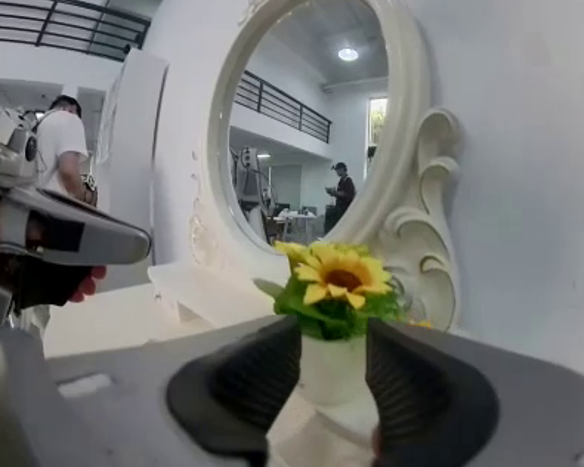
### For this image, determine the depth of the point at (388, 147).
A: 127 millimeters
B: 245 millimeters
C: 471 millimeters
B

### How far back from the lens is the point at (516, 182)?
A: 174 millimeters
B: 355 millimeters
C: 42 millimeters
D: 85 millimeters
A

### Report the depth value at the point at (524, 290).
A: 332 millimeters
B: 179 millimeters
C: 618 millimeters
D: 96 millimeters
B

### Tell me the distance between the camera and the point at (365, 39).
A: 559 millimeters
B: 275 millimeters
B

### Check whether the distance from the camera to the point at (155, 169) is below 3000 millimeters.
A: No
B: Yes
B

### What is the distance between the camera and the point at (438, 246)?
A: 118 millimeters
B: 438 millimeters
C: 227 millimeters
C

